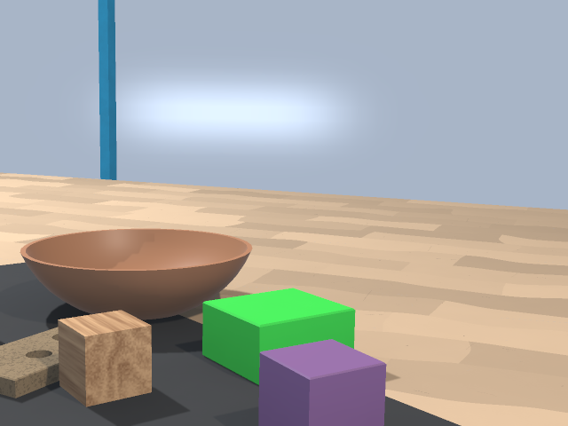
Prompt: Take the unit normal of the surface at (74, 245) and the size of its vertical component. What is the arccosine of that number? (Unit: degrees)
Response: 62

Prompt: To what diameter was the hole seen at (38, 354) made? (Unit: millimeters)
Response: 12

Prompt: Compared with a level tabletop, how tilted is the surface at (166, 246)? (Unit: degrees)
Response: 57

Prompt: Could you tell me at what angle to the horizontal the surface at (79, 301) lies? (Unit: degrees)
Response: 43

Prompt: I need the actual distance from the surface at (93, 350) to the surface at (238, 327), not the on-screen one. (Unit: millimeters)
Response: 69

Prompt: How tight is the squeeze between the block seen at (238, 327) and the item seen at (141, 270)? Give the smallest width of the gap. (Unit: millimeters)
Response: 37

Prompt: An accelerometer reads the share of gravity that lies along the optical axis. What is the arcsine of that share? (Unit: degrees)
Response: 8

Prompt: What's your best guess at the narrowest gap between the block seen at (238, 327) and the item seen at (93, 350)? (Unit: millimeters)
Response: 43

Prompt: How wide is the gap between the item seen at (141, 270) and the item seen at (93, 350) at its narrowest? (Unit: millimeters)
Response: 53

